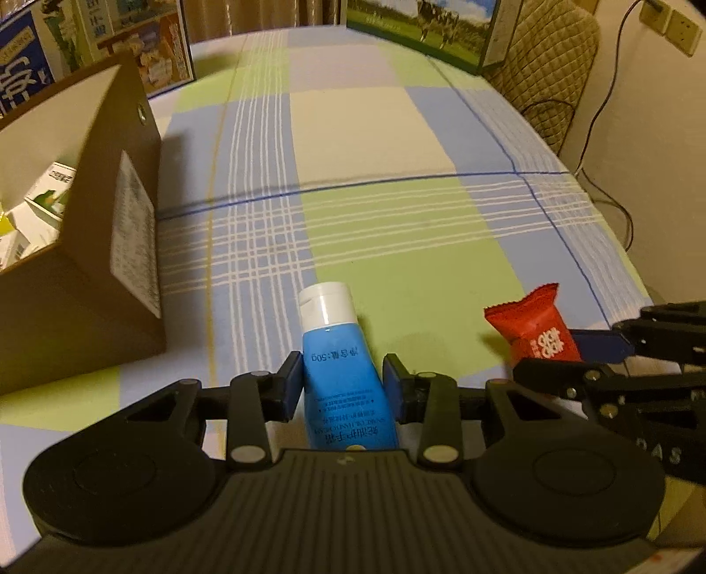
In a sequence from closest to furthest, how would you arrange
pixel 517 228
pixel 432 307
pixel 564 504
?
pixel 564 504, pixel 432 307, pixel 517 228

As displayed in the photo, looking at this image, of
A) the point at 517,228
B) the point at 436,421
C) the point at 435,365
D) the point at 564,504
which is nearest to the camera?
the point at 564,504

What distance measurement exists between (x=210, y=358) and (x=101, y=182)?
4.91 inches

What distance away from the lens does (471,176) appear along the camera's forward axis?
0.947 feet

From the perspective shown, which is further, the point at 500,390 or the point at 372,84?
the point at 372,84

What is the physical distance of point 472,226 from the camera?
0.845 ft

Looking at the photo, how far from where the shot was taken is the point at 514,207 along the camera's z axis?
0.895ft

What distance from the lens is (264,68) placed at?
38.9 cm

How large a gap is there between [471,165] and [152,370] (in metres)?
0.326

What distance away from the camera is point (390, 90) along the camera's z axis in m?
0.364

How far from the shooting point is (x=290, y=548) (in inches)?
1.46

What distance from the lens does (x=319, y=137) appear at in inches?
11.97

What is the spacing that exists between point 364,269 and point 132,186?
176 mm

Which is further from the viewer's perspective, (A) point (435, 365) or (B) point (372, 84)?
(B) point (372, 84)

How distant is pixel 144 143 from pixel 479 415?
0.303 metres

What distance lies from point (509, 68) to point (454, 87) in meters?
0.338

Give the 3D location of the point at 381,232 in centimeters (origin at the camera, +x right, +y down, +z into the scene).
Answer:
(2.8, -3.7, 24.8)

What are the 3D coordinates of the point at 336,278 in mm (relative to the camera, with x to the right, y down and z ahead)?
(-6, -1, 226)

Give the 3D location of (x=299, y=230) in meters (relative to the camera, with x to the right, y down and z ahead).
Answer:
(-0.034, -0.037, 0.245)

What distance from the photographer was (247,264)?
8.98 inches

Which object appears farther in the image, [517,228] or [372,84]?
[372,84]

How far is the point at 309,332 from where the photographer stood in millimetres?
150

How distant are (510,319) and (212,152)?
295 mm
